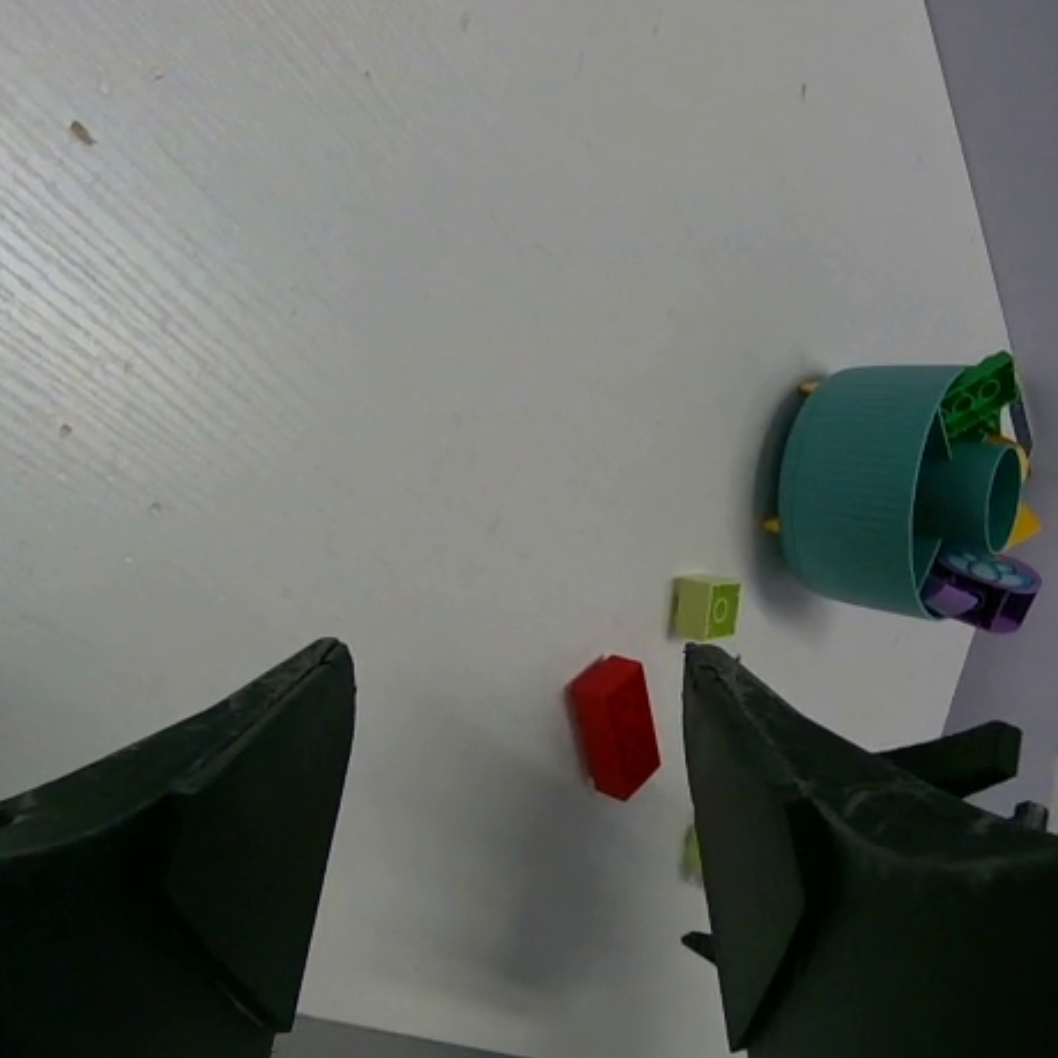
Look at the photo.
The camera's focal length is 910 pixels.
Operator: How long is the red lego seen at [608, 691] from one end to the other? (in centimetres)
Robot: Around 6.7 centimetres.
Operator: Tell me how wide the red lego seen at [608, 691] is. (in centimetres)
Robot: Around 3.6 centimetres.
